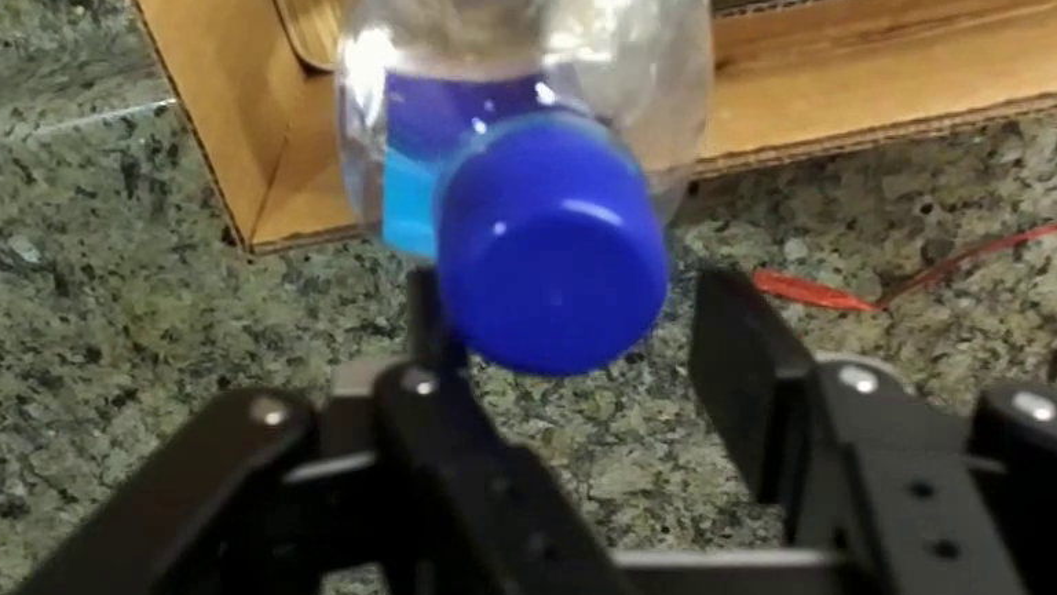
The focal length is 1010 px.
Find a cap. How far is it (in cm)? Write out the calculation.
Position in the image: (552, 237)
Edge pixels: (438, 269), (659, 224)
Size in pixels = √((659 - 438)² + (269 - 224)²) = 226 px
Real size ≈ 3.0 cm
Depth = focal length · real size / size in pixels = 1010 · 3.0 / 226 = 13.4 cm
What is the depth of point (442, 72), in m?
0.167
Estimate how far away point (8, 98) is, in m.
0.418
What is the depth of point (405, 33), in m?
0.171
